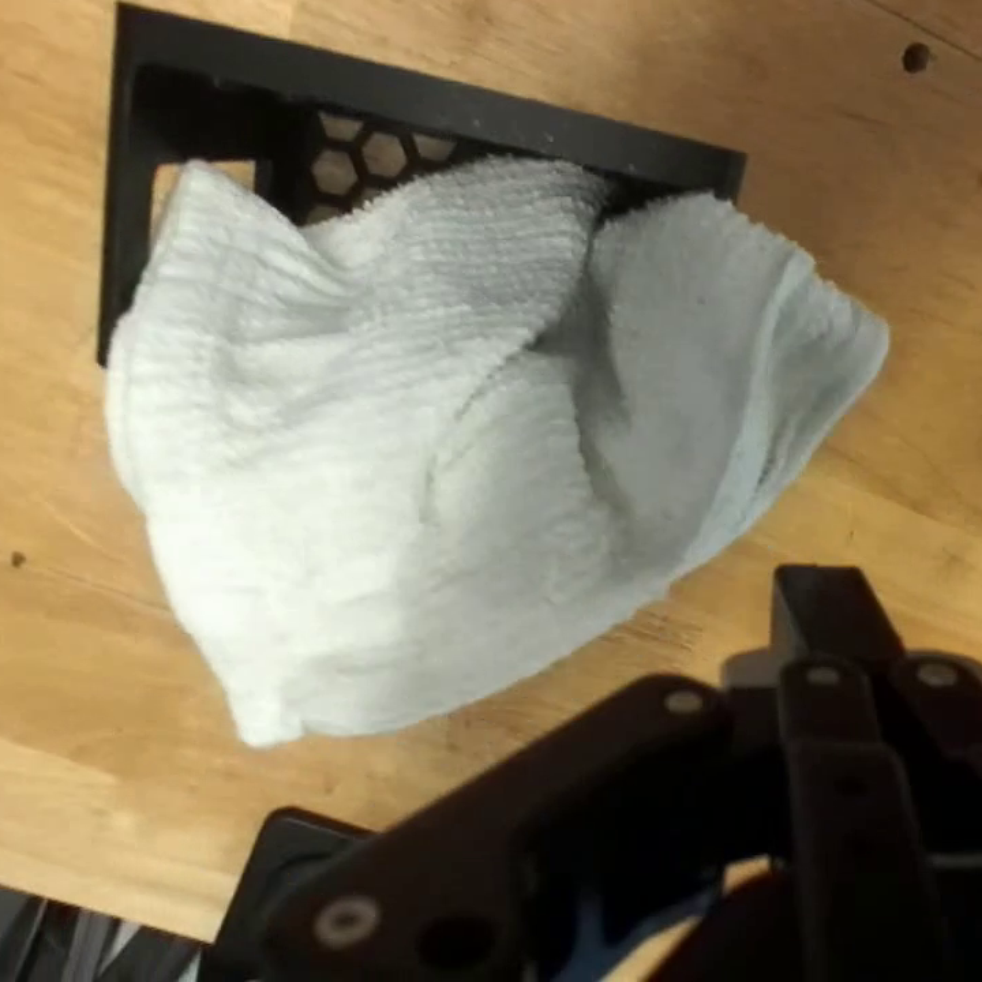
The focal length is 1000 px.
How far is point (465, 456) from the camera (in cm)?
21.7
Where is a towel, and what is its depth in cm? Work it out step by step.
Position in the image: (469, 397)
Endpoints: (113, 455), (816, 446)
Span in pixels = √((816 - 113)² + (455 - 446)²) = 703 px
Physical span ≈ 15.5 cm
Distance from the camera = focal length · physical span / span in pixels = 1000 · 15.5 / 703 = 22.0 cm
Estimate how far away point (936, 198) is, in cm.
35.7
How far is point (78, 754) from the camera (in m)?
0.404
